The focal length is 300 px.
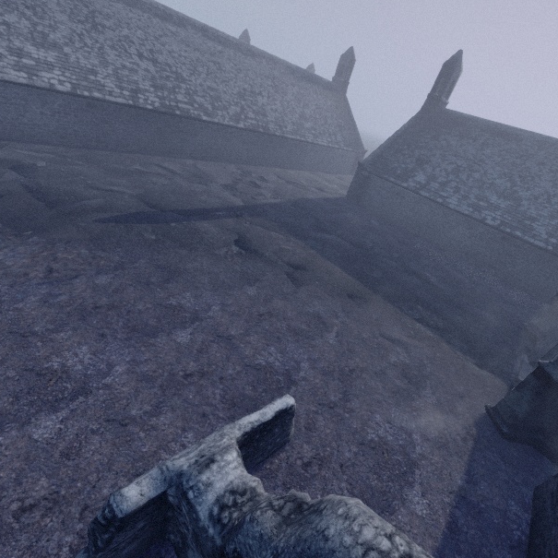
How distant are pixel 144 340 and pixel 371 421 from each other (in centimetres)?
617

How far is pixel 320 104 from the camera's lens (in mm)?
34373

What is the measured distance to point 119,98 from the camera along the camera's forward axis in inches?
736

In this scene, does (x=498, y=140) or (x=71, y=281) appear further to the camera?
(x=498, y=140)

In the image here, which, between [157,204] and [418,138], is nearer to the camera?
[157,204]

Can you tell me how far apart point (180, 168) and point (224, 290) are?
14053mm

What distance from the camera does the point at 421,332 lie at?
38.2 ft

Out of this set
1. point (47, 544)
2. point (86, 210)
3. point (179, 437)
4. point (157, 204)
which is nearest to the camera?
point (47, 544)

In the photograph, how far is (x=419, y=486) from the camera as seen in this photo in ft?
20.9

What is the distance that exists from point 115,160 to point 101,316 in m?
14.2

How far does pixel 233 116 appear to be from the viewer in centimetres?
2487

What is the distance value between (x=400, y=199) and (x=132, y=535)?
25569 millimetres

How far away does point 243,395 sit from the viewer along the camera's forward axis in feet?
23.2

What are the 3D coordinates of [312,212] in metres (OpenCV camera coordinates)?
(2.33, -4.65, 20.75)

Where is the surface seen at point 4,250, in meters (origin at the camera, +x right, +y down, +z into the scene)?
(-8.26, -0.85, 8.97)

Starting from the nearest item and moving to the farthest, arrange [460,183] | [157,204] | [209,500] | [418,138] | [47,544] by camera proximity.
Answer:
[209,500], [47,544], [157,204], [460,183], [418,138]

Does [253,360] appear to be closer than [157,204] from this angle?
Yes

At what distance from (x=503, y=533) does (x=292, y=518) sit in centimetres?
633

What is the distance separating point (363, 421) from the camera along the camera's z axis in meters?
7.38

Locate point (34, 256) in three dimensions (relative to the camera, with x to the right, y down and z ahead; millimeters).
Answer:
(-7466, -670, 9108)

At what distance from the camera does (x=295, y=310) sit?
1054 centimetres

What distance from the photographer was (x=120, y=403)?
6.12 m

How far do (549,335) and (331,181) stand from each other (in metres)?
24.1
